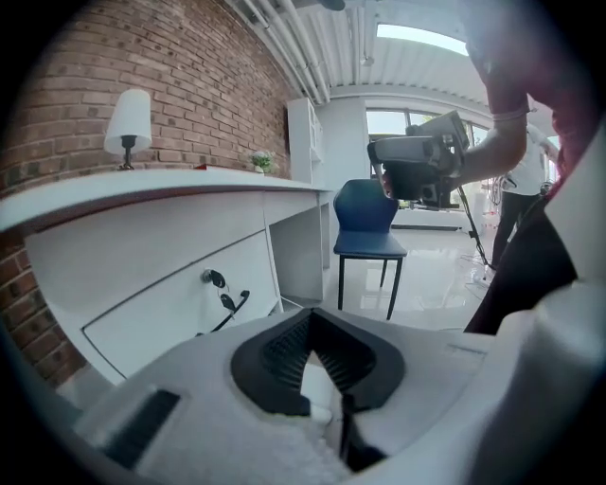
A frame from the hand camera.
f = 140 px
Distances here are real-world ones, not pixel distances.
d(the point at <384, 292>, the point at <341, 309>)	42 centimetres
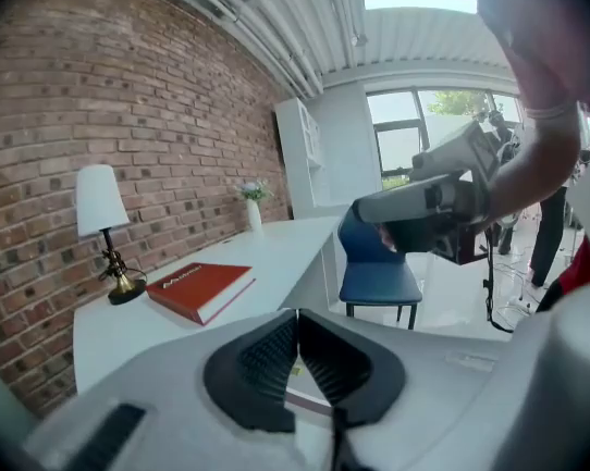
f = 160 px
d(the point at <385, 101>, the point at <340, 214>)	255 centimetres
